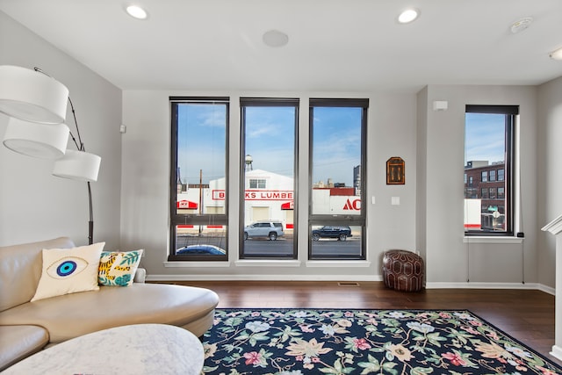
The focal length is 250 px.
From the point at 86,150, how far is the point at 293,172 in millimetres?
2553

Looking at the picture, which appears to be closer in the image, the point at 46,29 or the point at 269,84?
the point at 46,29

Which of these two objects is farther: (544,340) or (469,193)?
(469,193)

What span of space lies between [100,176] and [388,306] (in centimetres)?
370

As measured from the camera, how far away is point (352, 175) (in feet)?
12.0

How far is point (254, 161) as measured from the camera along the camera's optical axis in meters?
3.67

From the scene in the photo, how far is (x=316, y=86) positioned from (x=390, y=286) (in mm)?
2784

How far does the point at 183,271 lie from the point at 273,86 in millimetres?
2841

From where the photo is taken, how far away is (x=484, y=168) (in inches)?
134

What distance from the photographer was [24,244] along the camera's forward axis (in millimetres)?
2039

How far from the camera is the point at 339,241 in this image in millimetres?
3668

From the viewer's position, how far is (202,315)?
1918 millimetres

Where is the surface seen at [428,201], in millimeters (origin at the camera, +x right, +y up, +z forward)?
(1928, -184, 3283)

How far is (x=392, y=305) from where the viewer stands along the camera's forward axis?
9.04 feet

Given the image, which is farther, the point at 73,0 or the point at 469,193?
the point at 469,193

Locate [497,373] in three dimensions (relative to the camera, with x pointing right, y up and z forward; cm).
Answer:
(148, -128, 172)

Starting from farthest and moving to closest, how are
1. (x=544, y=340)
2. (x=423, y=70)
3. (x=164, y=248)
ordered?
1. (x=164, y=248)
2. (x=423, y=70)
3. (x=544, y=340)

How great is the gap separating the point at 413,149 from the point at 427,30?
5.66 feet

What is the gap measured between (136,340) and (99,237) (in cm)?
229

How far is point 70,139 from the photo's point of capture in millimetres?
2635

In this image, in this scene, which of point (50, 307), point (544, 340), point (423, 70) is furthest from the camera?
point (423, 70)

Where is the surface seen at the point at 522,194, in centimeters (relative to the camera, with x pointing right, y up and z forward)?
(318, -9, 330)

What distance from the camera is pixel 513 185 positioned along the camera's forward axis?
11.0 ft
